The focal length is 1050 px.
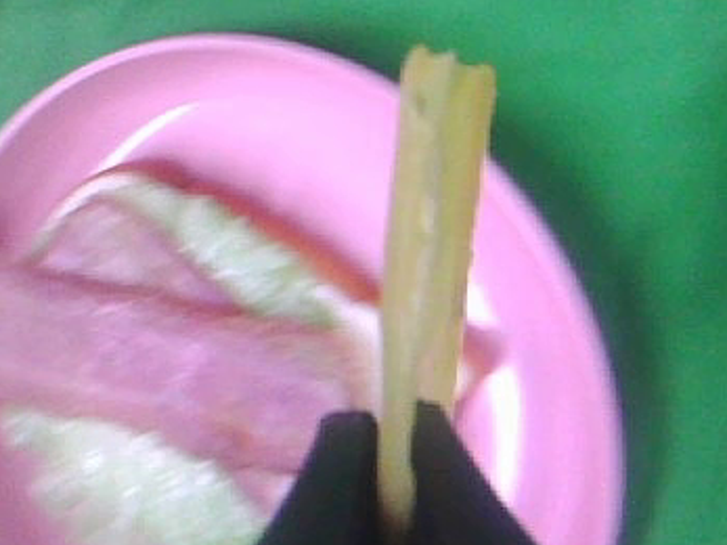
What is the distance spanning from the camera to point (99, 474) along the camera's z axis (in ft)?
1.014

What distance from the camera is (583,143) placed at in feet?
0.928

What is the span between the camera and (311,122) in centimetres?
29.6

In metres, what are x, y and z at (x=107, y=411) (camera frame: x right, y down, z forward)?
(-0.073, 0.039, 0.301)

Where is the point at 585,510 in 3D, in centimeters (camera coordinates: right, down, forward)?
(5.5, 5.9, 26.6)

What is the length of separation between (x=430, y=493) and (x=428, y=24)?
0.217m

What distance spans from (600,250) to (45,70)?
0.183 meters

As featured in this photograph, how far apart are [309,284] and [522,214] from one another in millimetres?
62

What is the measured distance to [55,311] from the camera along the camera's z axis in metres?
0.300

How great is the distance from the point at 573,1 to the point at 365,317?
102mm

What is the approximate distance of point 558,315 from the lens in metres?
0.266

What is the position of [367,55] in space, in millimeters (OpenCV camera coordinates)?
(1, -63, 301)

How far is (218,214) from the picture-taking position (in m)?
0.288

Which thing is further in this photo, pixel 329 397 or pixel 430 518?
pixel 329 397

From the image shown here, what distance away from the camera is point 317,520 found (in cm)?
9.2

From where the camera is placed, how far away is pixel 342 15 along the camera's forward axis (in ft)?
0.990

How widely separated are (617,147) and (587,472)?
0.085m

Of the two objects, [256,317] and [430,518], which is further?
[256,317]

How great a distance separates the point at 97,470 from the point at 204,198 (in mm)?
87

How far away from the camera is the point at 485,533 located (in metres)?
0.090

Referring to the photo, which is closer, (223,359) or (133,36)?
(223,359)

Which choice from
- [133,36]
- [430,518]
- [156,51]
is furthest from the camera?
[133,36]

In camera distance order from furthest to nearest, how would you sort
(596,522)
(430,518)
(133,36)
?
1. (133,36)
2. (596,522)
3. (430,518)
